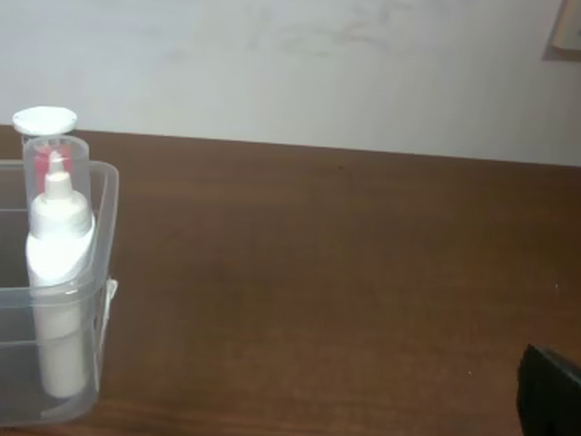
The white bottle at pixel column 60, row 257 - right of the hand or not?
A. No
B. Yes
A
Does the container at pixel column 103, row 200 appear on the left or right relative to the tool tip?
A. left
B. right
A
Let me know the depth of the container at pixel column 103, row 200.
A. 1.130 meters
B. 2.254 meters
C. 0.284 meters
D. 0.566 meters
C
